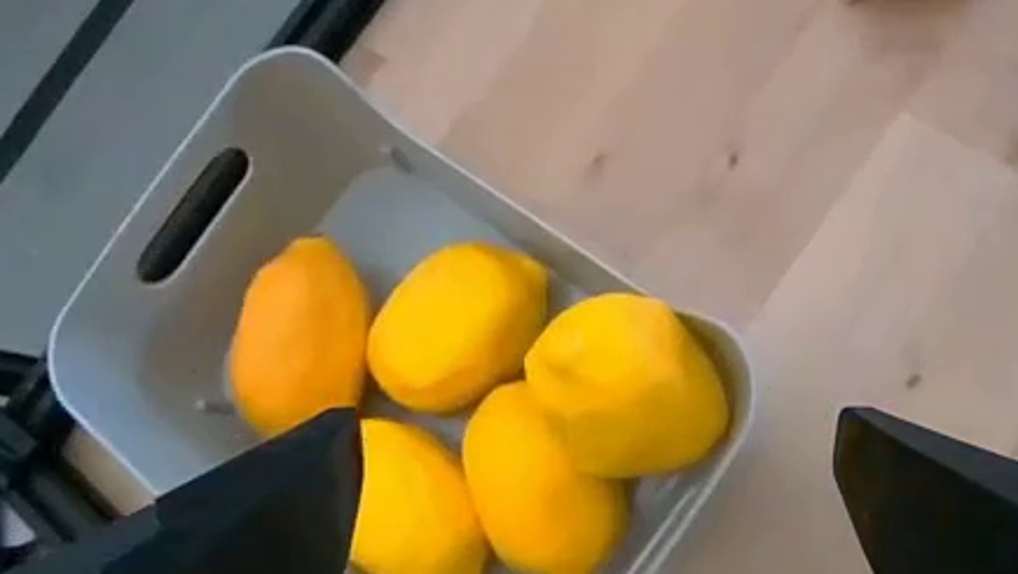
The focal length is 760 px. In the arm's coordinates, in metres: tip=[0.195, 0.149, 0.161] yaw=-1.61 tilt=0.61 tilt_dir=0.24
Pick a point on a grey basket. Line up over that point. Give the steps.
Grey basket: at (127, 296)
Spot straight below the gripper: (642, 480)
Error right in the picture ≈ -0.173 m
Error up in the picture ≈ 0.063 m
Picture right, in the arm's axes = (cos(yaw), sin(yaw)) = (cos(-1.61), sin(-1.61)) = (-0.039, -0.999)
Picture up, in the arm's axes = (-sin(yaw), cos(yaw)) = (0.999, -0.039)
Move = error right × picture right + error up × picture up = -0.173 × (-0.039, -0.999) + 0.063 × (0.999, -0.039) = (0.070, 0.170) m
Goal = tip + move = (0.195, 0.149) + (0.070, 0.170) = (0.265, 0.319) m
Distance to move = √(0.070² + 0.170²) = 0.184 m
Lined up before the move (within 0.02 m)? 0.184 ≥ 0.02, so no
